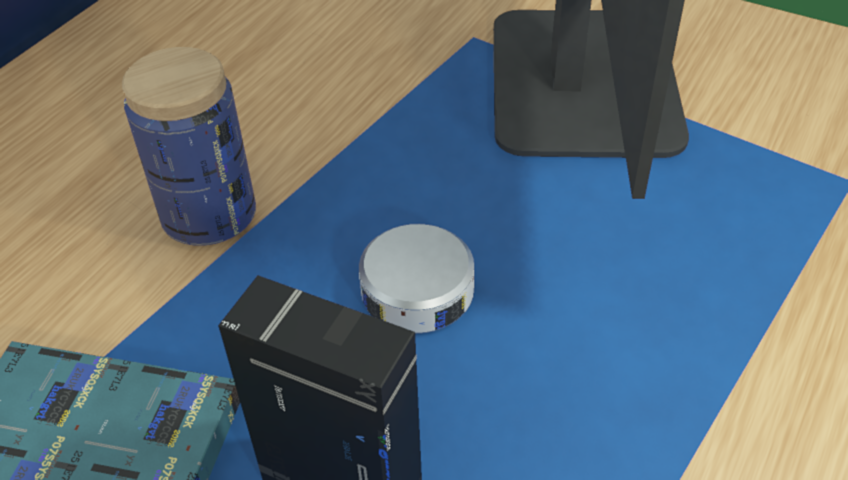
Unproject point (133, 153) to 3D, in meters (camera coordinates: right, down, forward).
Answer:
(-0.258, -0.077, 0.840)

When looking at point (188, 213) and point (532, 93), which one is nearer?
point (188, 213)

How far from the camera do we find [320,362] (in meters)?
0.47

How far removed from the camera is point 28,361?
2.140 feet

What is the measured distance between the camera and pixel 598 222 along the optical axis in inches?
30.16

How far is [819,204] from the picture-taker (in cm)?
77.5

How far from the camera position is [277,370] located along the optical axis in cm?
49.9

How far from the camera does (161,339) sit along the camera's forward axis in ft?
2.27

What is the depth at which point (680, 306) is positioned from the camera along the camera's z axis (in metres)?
0.70

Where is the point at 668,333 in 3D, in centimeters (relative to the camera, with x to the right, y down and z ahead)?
(17.8, 6.8, 68.6)

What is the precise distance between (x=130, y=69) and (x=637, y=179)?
36.9 centimetres

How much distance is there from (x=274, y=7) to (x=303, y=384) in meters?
0.60

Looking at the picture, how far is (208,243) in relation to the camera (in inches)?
29.53

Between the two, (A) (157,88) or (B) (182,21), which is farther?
(B) (182,21)

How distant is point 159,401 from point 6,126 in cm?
38.5

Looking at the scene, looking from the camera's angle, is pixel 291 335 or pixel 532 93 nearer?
pixel 291 335

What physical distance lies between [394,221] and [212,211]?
0.15 m

